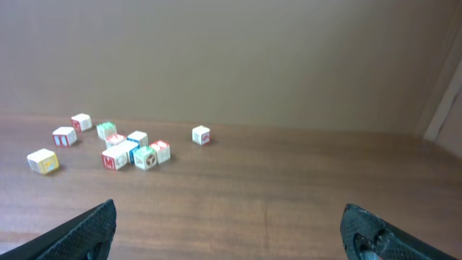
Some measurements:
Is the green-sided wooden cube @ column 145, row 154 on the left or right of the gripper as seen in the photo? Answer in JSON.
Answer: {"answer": "left"}
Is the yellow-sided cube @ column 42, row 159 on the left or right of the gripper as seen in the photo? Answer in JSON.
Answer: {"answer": "left"}
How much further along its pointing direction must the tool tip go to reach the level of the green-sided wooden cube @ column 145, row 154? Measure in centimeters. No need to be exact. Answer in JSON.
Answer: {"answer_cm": 30}
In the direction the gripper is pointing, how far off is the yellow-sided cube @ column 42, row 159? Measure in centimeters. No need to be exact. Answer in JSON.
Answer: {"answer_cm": 27}
